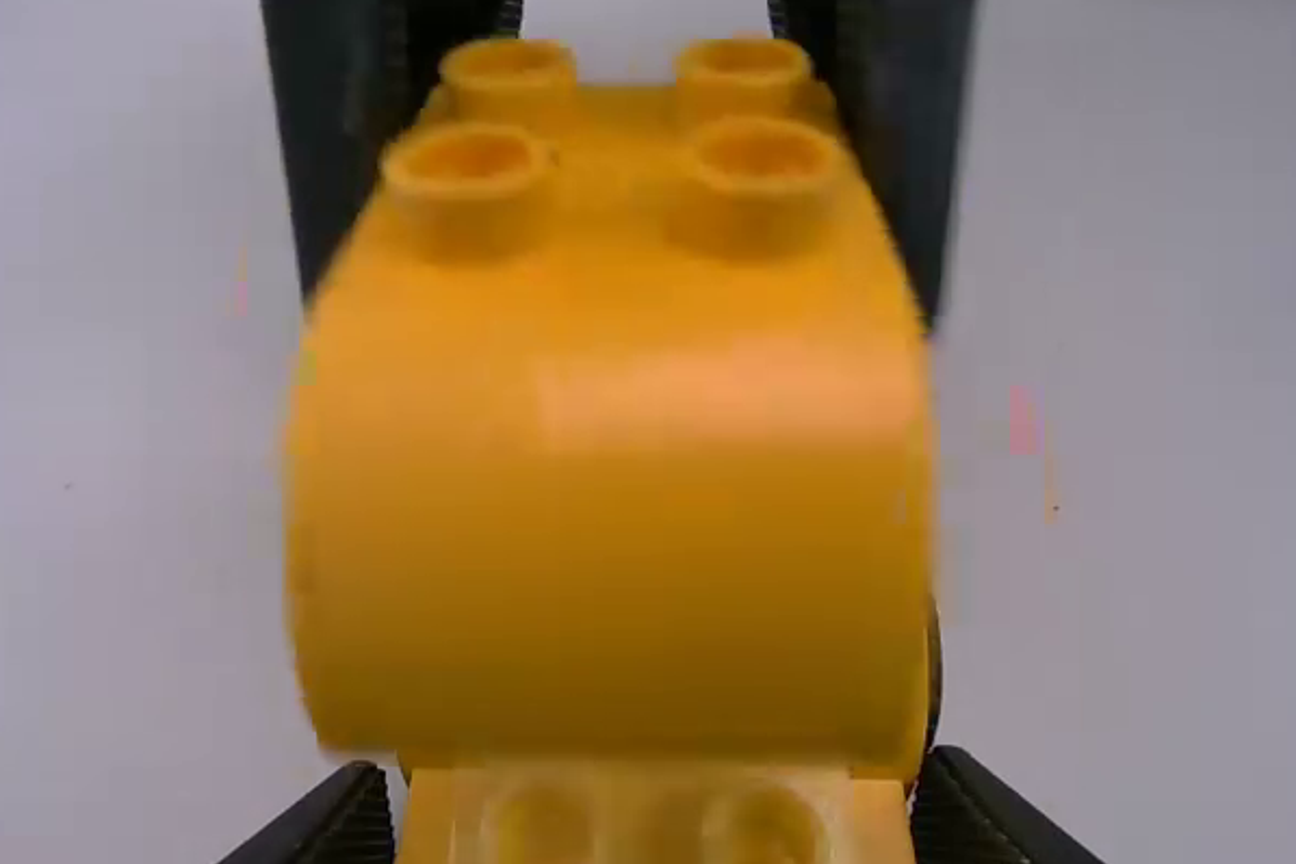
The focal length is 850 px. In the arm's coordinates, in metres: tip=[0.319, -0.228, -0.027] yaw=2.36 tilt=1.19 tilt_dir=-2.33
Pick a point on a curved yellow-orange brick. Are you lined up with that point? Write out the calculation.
Curved yellow-orange brick: pixel (612, 492)
Where the gripper would land, going straight down: (651, 804)
Offset right in the picture ≈ 0.004 m
Offset up in the picture ≈ -0.009 m (as if seen from straight overhead; perspective puts the point's pixel above the landing spot)
Picture right, in the arm's axes = (cos(yaw), sin(yaw)) = (cos(2.36), sin(2.36)) = (-0.710, 0.704)
Picture up, in the arm's axes = (-sin(yaw), cos(yaw)) = (-0.704, -0.710)
Move = offset right × picture right + offset up × picture up = 0.004 × (-0.710, 0.704) + (-0.009) × (-0.704, -0.710) = (0.003, 0.009) m
New position = tip + move = (0.319, -0.228) + (0.003, 0.009) = (0.322, -0.219) m
Length of the move = √(0.003² + 0.009²) = 0.009 m
Lined up (within 0.02 m)? 0.009 < 0.02, so yes
